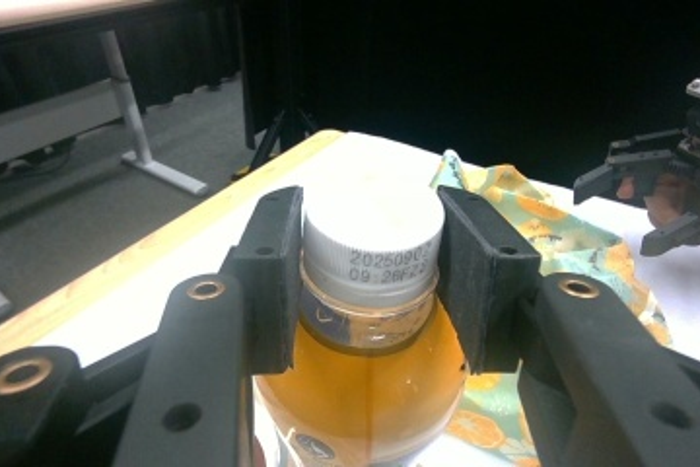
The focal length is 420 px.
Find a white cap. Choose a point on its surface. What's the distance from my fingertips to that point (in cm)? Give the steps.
Where the fingertips would meet: pixel (360, 215), depth ≈ 10.8 cm
White cap: pixel (372, 232), depth ≈ 8.6 cm
Forward = object depth − fingertip depth = 8.6 − 10.8 = -2.2 cm
Right of the fingertips ≈ 0.1 cm
Down from the fingertips ≈ 0.4 cm
Distance = √(forward² + right² + down²) = √((-2.2)² + 0.1² + 0.4²) = 2.2 cm
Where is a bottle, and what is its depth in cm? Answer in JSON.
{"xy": [360, 403], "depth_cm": 9.4}
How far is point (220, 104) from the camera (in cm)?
240.6
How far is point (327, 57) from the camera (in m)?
1.487
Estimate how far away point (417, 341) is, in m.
0.097
